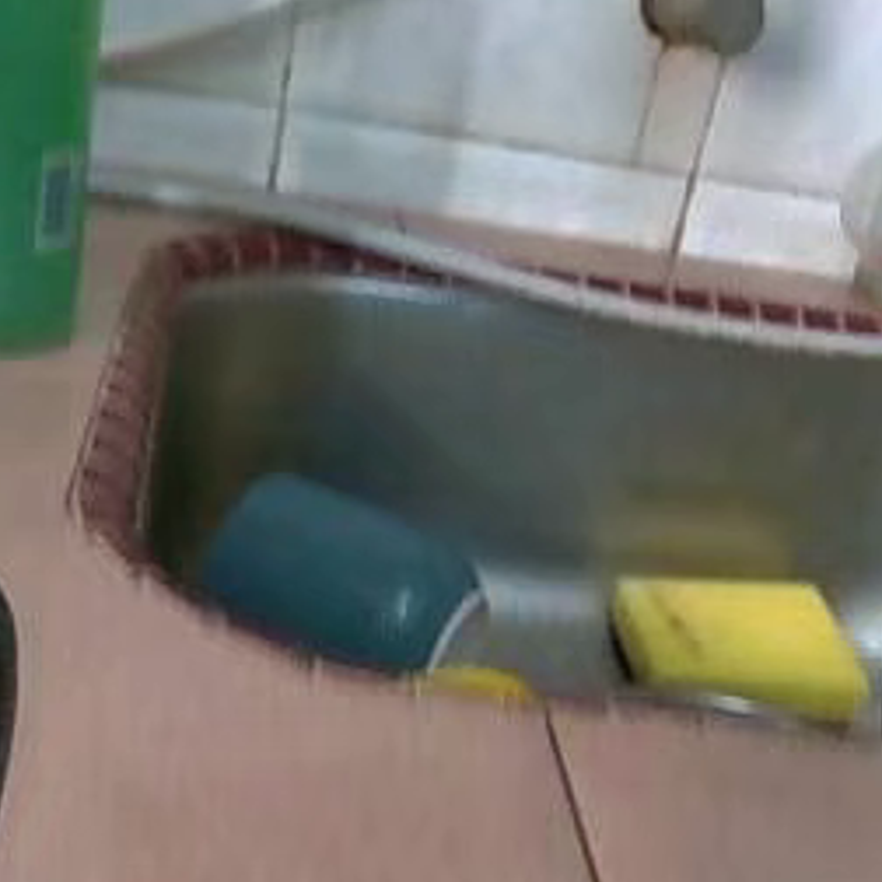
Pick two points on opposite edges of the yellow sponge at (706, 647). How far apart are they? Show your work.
True size: about 9.9 cm
Edges: (623, 645), (850, 652)
Size in the image = sqrt((850 - 623)^2 + (652 - 645)^2) = 227 px
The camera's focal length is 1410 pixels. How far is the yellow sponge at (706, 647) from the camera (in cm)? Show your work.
Depth = focal length * true size / size in the image = 1410 * 9.9 / 227 = 61.5 cm
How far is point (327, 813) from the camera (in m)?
0.23
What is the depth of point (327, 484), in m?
0.60
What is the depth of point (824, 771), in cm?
27.2
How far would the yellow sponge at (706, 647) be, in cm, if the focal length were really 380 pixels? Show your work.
Depth = focal length * true size / size in the image = 380 * 9.9 / 227 = 16.6 cm
